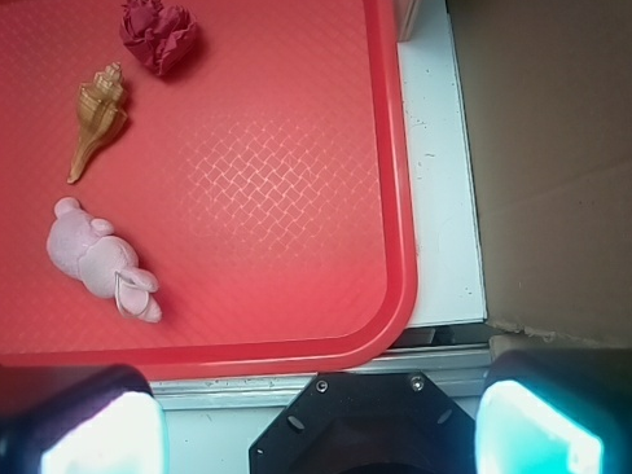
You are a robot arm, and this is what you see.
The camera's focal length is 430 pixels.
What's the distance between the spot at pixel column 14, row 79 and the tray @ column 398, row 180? The distance is about 31.2 cm.
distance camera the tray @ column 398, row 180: Roughly 30.8 cm from the viewpoint.
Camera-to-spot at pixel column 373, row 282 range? The spot at pixel column 373, row 282 sits about 31.2 cm away.
